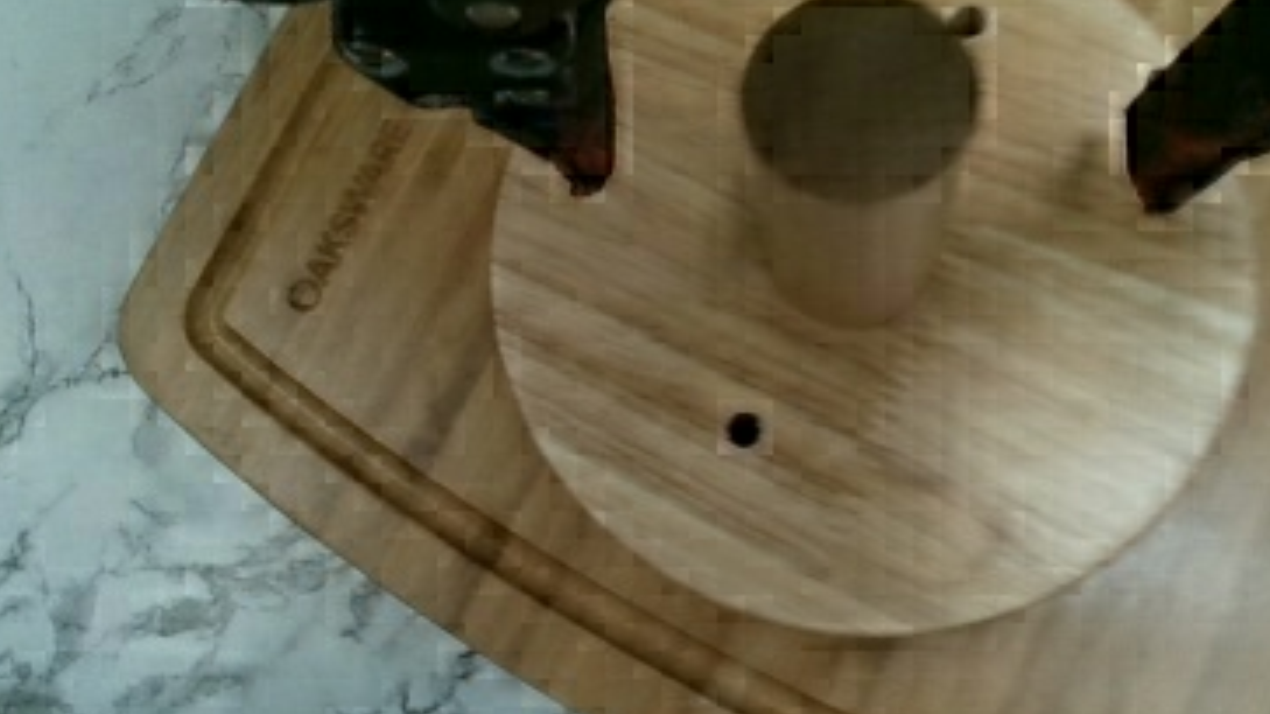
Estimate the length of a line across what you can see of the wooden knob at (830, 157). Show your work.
Physical size ≈ 2.5 cm
Edge pixels: (757, 157), (956, 157)
Size in the image = 956 - 757 = 199 px
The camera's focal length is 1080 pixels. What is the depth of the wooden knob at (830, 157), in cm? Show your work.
Distance from the camera = focal length × physical size / size in the image = 1080 × 2.5 / 199 = 13.6 cm
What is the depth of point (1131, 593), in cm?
20.9
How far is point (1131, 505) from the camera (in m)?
0.189
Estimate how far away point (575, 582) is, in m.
0.225
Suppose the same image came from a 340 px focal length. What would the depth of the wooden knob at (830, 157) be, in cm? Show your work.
Distance from the camera = focal length × physical size / size in the image = 340 × 2.5 / 199 = 4.3 cm
